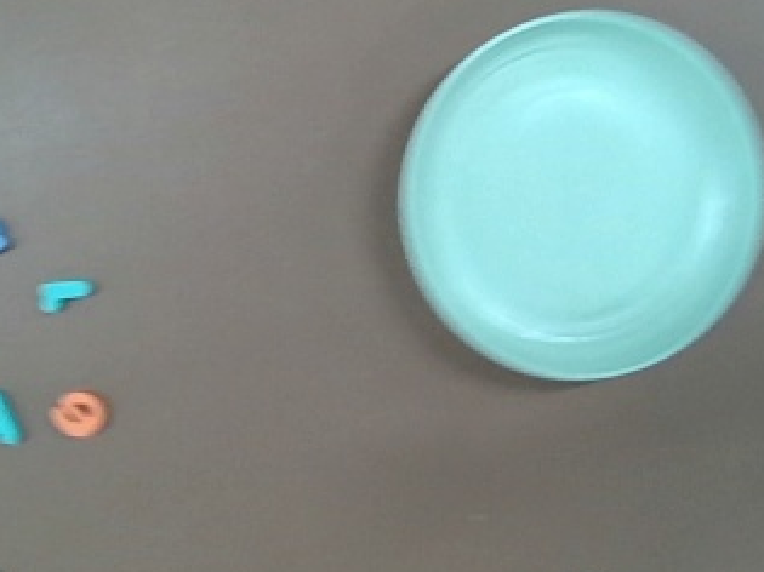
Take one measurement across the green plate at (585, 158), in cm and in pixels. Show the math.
Actual size ≈ 20.0 cm
Edges: (584, 13), (584, 379)
Size in the image = 379 − 13 = 366 px
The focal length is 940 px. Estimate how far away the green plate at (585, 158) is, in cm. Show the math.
Distance = focal length × actual size / size in the image = 940 × 20.0 / 366 = 51.4 cm
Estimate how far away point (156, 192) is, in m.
0.525
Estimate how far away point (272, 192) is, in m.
0.527
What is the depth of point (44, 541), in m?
0.539
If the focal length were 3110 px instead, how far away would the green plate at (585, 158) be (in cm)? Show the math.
Distance = focal length × actual size / size in the image = 3110 × 20.0 / 366 = 169.9 cm
